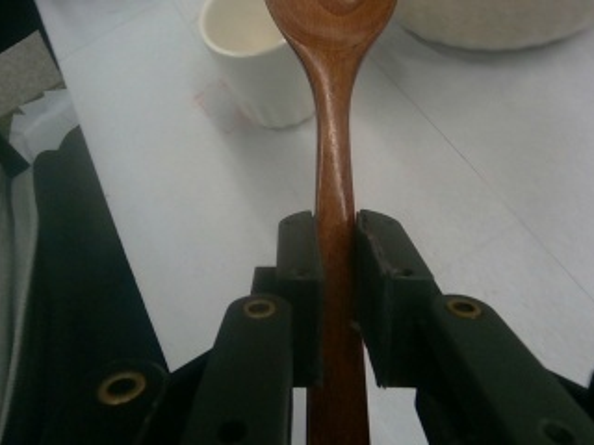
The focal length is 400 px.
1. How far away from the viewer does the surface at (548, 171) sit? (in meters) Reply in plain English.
0.214 meters or so.
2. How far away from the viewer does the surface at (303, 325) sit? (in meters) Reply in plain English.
0.074 meters or so.
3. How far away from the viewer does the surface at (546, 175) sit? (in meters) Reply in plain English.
0.214 meters or so.
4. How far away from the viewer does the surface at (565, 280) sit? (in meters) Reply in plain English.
0.193 meters or so.
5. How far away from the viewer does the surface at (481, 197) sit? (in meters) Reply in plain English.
0.217 meters or so.
